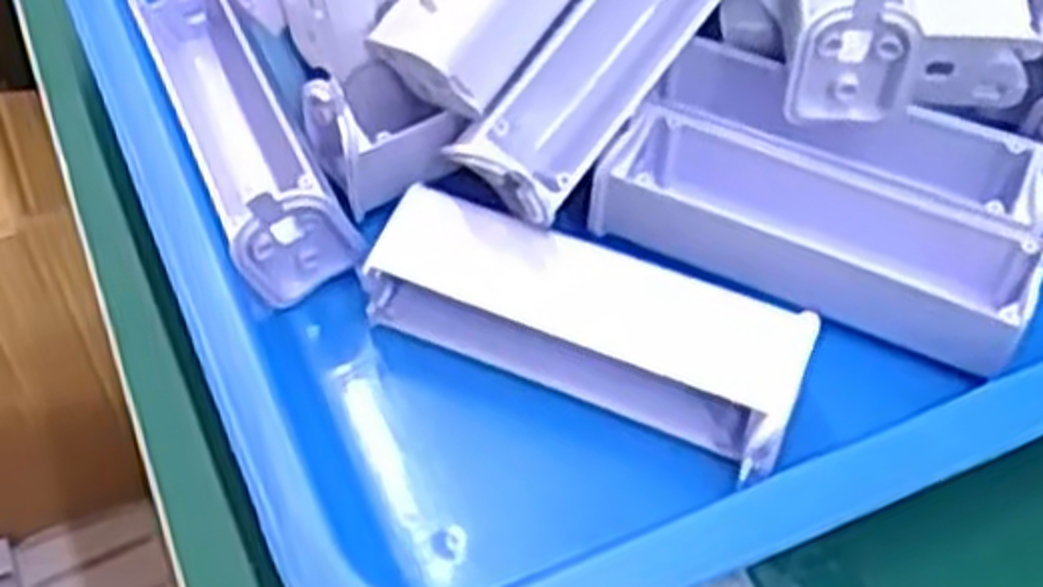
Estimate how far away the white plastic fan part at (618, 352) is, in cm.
33.5
